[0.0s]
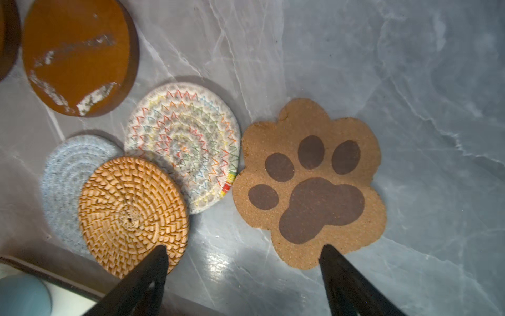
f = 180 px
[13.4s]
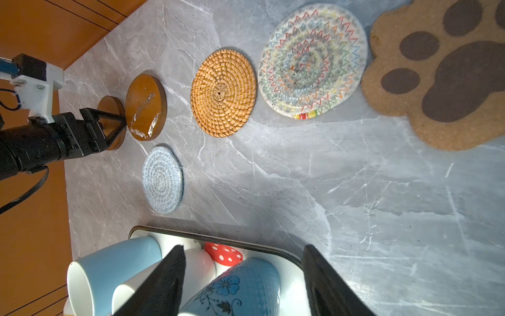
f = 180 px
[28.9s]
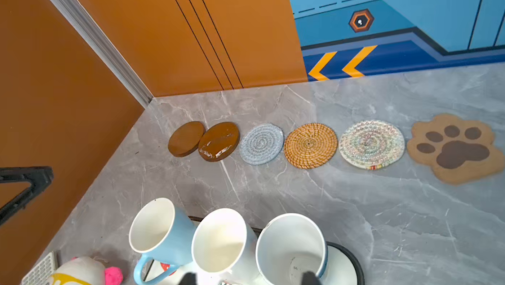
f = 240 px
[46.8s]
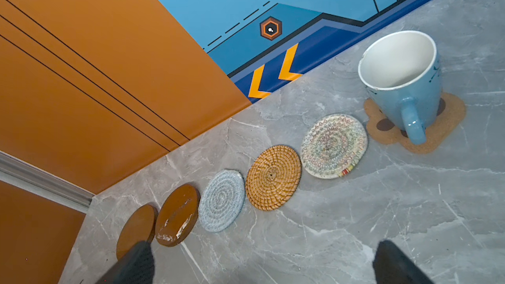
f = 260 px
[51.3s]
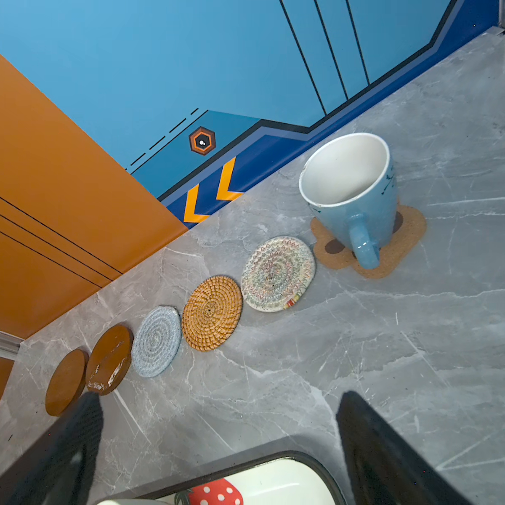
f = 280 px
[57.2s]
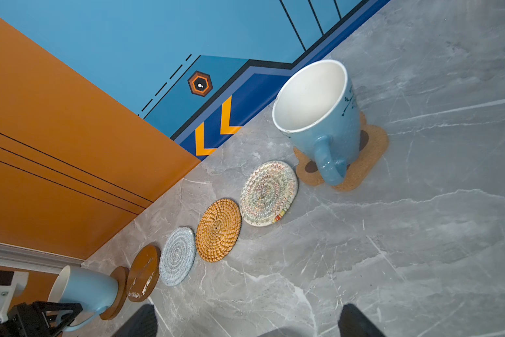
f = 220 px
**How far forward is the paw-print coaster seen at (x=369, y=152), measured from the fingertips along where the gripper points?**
7.8 inches.

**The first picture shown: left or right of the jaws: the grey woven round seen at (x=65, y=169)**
Left.

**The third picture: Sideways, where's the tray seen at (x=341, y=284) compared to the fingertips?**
Right by 4.8 inches.

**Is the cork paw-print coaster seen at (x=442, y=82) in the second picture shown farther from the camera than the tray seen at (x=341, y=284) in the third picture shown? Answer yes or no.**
No.

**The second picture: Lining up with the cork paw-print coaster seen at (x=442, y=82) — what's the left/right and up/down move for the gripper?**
Right by 6.0 inches, then up by 2.8 inches.

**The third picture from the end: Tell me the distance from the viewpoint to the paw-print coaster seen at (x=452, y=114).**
13.1 inches.

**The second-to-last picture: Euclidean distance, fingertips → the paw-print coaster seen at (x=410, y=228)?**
11.9 inches.

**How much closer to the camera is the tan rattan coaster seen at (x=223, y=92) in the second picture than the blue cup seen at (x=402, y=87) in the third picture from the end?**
1.4 inches.

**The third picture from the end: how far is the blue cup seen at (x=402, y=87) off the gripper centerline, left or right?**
Right by 5.6 inches.

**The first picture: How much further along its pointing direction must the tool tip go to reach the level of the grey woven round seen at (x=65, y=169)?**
3.5 inches.

